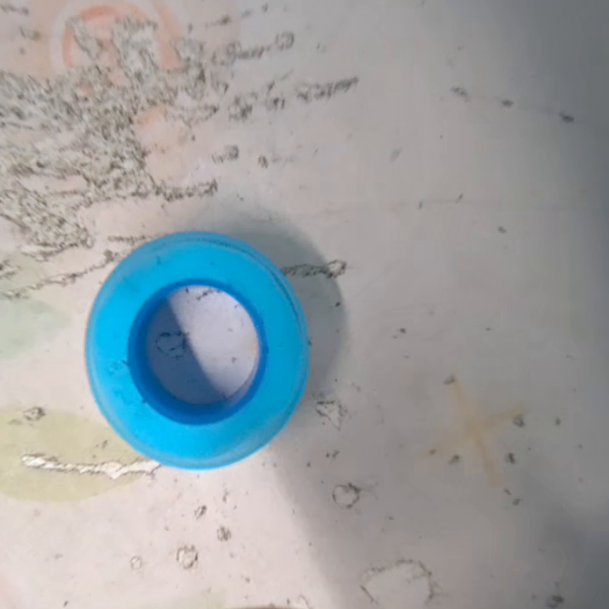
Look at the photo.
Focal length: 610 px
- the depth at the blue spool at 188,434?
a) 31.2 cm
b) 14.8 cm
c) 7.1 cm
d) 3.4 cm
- b
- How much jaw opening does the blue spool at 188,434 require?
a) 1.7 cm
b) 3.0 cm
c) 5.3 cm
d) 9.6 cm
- c
